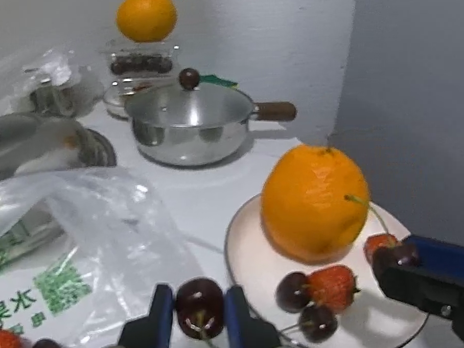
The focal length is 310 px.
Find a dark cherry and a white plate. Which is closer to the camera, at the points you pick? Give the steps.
Dark cherry: pixel (199, 313), depth ≈ 11.8 cm
White plate: pixel (245, 225), depth ≈ 26.9 cm
Comparison: 11.8 < 26.9
Closer: dark cherry
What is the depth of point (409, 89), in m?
0.372
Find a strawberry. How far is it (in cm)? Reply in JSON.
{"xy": [4, 346], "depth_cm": 16.8}
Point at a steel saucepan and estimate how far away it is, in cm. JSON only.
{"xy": [191, 131], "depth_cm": 33.9}
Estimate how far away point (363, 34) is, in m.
0.417
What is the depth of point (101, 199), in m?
0.195
